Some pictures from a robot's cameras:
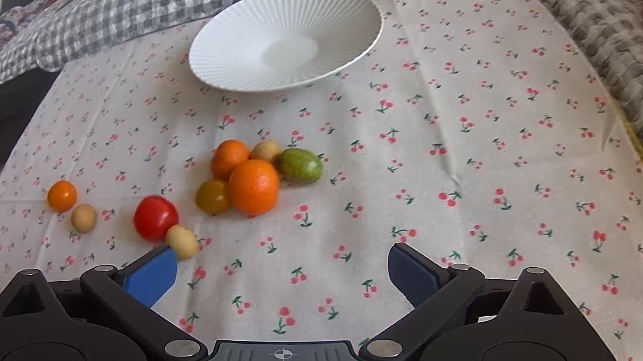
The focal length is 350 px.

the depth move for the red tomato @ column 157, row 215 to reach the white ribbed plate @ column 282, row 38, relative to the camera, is farther
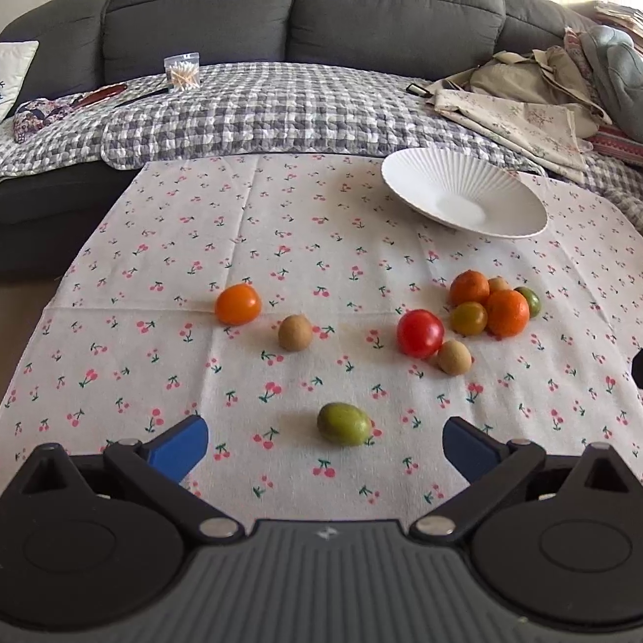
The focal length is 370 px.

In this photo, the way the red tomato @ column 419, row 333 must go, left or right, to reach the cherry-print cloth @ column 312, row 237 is left.
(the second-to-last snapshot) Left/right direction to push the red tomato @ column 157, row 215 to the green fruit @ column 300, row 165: right.
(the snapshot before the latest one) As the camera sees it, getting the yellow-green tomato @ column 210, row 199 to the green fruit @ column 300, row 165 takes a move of 0.070 meters to the right, 0.026 meters up and 0.004 meters back.
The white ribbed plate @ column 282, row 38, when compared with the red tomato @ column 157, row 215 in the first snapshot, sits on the right.
